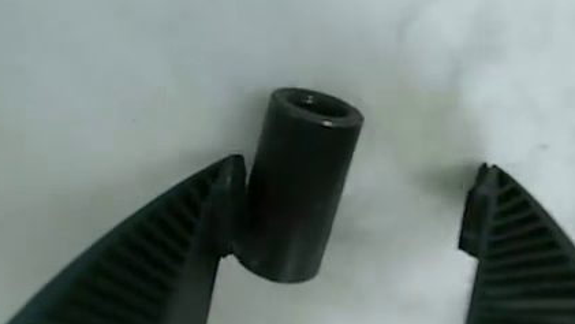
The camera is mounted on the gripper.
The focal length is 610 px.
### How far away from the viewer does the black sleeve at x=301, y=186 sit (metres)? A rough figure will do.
approximately 0.13 metres

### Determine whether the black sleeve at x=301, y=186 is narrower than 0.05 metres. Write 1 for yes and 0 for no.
1

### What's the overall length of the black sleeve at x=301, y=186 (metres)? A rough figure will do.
approximately 0.04 metres

